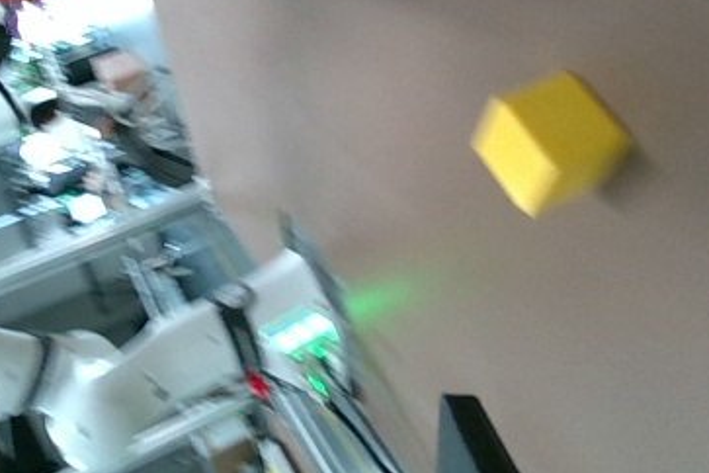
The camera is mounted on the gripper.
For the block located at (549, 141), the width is 6.5 centimetres.
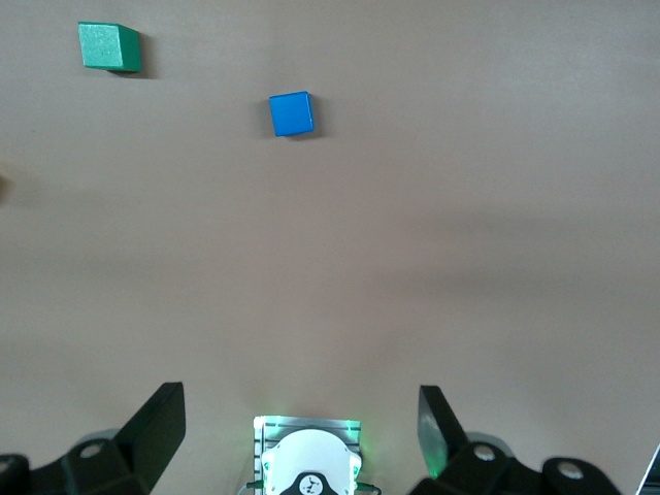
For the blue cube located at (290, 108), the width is 5.0 centimetres.
